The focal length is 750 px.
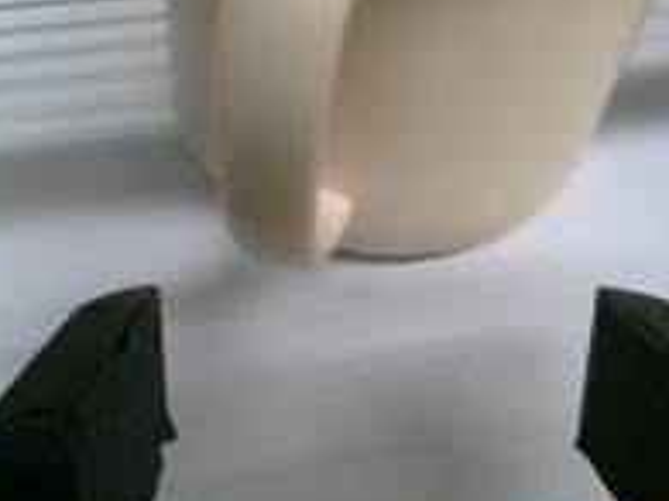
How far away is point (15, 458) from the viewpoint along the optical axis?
65 millimetres

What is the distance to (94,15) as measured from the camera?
17.6cm

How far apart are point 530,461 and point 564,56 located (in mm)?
65

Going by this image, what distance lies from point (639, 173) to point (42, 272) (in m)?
0.125

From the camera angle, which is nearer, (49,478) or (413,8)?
(49,478)

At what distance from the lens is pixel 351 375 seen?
0.129 m

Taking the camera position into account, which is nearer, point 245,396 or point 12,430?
point 12,430

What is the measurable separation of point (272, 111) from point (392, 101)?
0.033m

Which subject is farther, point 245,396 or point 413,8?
point 245,396

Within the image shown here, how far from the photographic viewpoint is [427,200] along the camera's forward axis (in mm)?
129

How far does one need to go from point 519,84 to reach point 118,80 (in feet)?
0.298

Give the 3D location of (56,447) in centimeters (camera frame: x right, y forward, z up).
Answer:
(-2.5, 6.5, -1.8)

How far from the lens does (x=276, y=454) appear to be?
0.119m

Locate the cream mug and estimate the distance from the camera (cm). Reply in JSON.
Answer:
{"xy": [416, 56], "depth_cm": 10.5}

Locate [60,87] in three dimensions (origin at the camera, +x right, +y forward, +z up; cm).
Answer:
(-6.0, 16.1, 3.5)

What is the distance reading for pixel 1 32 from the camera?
0.169m

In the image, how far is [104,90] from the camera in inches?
6.37

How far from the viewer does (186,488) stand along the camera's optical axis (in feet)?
0.376
